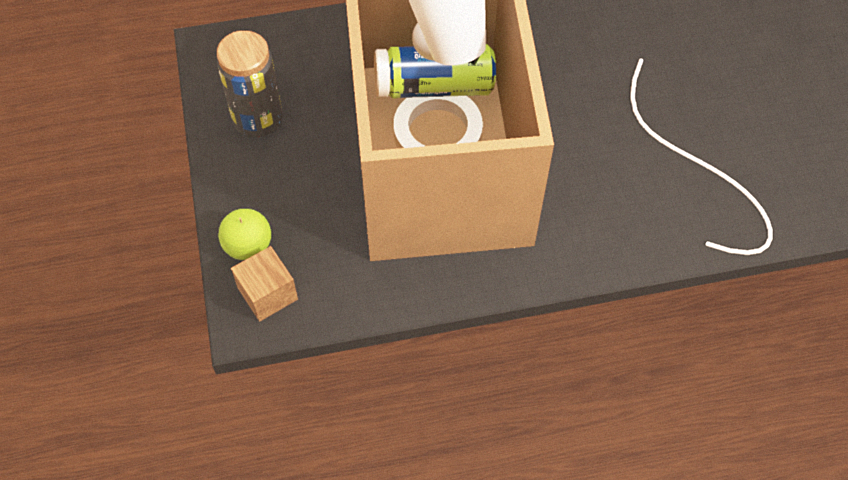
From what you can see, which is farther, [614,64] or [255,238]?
[614,64]

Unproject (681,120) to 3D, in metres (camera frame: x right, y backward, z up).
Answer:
(0.334, -1.398, 0.155)

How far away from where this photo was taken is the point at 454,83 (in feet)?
4.387

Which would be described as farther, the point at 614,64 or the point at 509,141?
the point at 614,64

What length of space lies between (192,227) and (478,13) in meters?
1.294

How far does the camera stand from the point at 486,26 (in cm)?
138.4

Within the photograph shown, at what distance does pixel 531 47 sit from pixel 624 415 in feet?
3.790

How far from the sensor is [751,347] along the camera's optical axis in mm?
2217

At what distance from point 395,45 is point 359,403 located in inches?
37.80

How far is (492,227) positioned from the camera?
1256 mm

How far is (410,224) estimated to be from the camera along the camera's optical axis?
1230 millimetres

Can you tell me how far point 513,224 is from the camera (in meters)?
1.255

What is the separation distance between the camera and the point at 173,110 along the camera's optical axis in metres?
2.501

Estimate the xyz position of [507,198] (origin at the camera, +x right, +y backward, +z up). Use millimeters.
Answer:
(93, -1201, 46)

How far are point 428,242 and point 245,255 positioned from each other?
216 mm

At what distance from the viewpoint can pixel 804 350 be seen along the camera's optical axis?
7.265ft

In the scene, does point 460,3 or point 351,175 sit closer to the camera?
point 460,3

